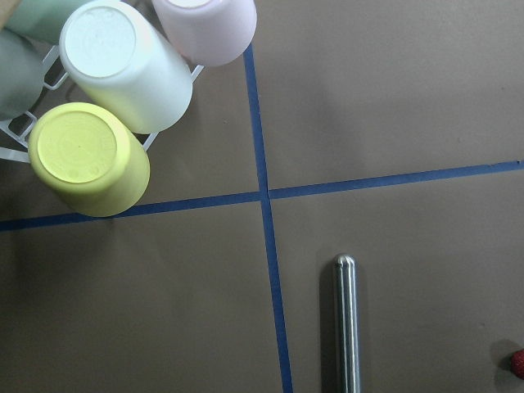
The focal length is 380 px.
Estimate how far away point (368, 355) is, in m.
0.385
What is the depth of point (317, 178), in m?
0.389
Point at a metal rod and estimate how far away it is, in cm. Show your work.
Pixel: (348, 364)
Edge pixels: (336, 324), (357, 323)
Apparent size = √((357 - 336)² + (324 - 323)²) = 21 px
True size ≈ 2.0 cm
Distance from the camera = focal length × true size / apparent size = 380 × 2.0 / 21 = 36.2 cm
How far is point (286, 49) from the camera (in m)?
0.390
